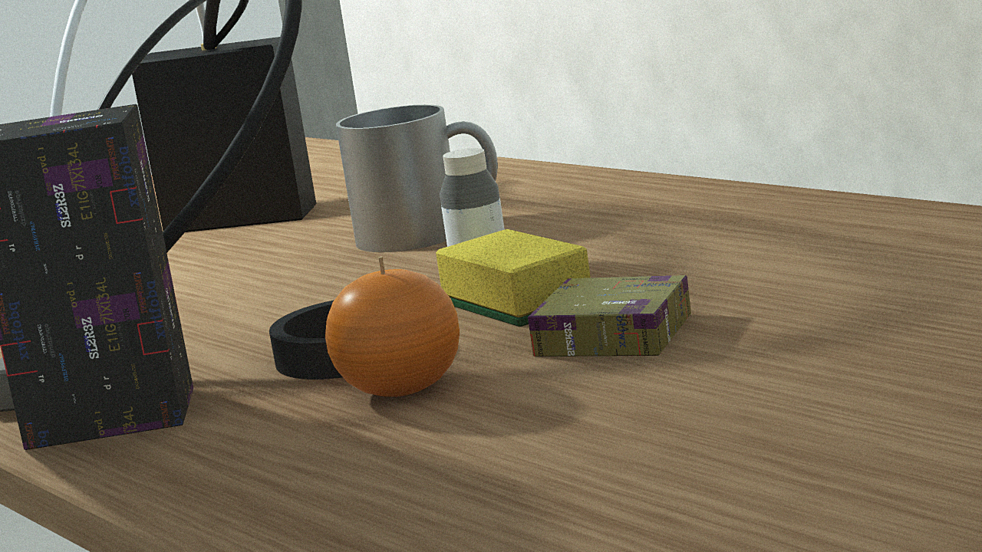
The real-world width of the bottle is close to 0.042 metres.
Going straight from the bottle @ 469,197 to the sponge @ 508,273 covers 0.129 metres.
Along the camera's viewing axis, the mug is 1.291 metres out.
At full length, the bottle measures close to 0.064 metres.
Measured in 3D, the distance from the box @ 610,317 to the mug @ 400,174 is 0.352 metres.
